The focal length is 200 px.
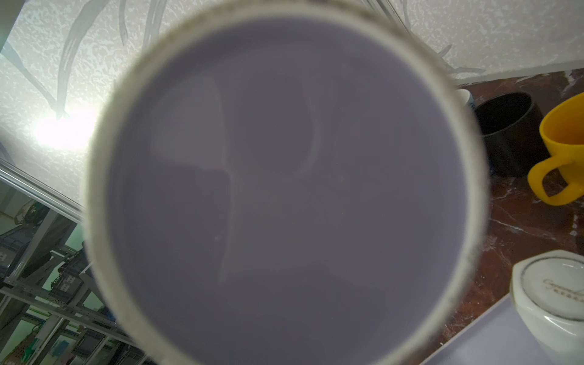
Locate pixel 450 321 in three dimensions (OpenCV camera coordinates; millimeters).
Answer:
(232, 179, 285)

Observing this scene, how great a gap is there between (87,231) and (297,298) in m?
0.078

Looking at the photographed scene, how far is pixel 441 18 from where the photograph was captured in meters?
0.500

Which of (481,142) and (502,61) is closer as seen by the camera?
(481,142)

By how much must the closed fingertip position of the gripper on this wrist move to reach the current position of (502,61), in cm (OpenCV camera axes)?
(50.1, -31.3, 37.6)

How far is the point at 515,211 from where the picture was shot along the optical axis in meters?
0.302

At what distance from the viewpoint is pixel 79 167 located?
0.616m

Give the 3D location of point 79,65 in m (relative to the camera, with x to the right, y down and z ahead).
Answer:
(-0.543, -0.295, 0.544)

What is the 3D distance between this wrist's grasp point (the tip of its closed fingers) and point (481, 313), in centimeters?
32.8

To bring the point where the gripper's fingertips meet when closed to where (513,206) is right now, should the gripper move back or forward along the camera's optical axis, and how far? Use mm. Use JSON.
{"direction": "forward", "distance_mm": 213}

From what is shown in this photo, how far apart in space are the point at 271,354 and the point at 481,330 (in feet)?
1.114

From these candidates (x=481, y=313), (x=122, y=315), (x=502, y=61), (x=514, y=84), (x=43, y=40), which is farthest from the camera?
(x=43, y=40)

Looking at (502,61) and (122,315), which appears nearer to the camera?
(122,315)

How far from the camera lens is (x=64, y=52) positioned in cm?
53.2

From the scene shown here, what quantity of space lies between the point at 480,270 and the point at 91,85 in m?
0.928

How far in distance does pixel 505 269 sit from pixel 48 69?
1028 mm

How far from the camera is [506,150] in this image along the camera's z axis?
11.91 inches

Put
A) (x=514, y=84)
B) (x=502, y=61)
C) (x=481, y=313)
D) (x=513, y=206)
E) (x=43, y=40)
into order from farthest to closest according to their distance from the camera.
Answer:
1. (x=43, y=40)
2. (x=502, y=61)
3. (x=514, y=84)
4. (x=513, y=206)
5. (x=481, y=313)

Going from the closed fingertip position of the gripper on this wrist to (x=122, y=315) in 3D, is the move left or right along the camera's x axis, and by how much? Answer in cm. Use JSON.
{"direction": "left", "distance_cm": 5.1}

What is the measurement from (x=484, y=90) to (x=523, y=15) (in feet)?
0.423

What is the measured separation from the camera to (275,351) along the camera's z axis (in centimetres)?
6.1

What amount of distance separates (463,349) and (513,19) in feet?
1.849

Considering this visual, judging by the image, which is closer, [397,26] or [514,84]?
[514,84]

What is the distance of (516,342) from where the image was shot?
0.229m

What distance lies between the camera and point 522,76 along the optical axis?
0.424m

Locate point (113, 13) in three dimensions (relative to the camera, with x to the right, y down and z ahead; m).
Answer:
(-0.435, -0.407, 0.522)

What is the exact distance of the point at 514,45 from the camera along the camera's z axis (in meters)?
0.432
